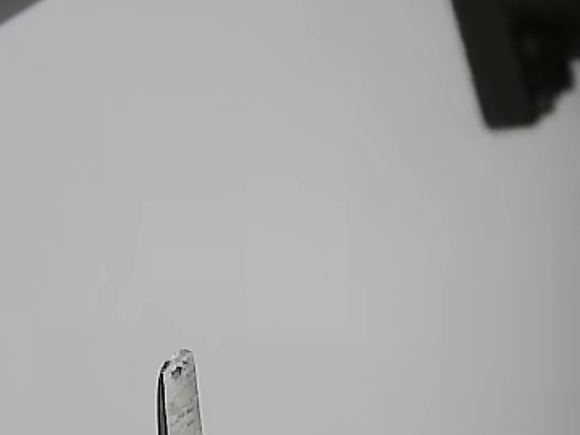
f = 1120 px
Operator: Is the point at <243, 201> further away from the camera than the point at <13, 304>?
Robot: yes
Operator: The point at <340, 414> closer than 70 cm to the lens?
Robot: yes
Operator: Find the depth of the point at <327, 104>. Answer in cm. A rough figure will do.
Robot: 35
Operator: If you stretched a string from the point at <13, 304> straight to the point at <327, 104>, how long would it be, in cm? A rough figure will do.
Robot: 14
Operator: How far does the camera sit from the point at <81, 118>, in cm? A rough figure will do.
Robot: 26
